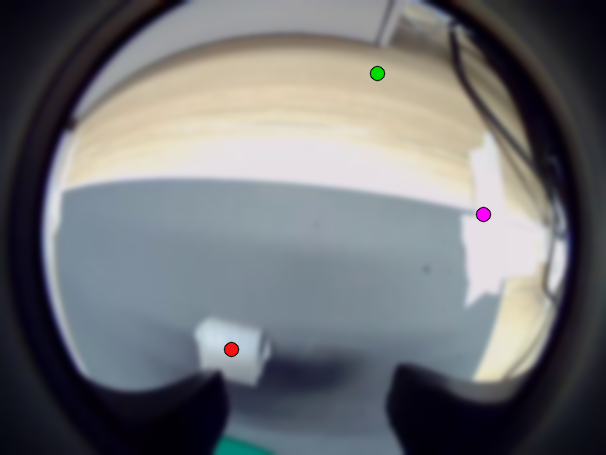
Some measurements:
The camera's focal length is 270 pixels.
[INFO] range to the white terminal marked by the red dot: 9 cm.
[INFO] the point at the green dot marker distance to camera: 10 cm.
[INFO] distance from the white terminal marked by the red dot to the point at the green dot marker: 14 cm.
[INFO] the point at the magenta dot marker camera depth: 10 cm.
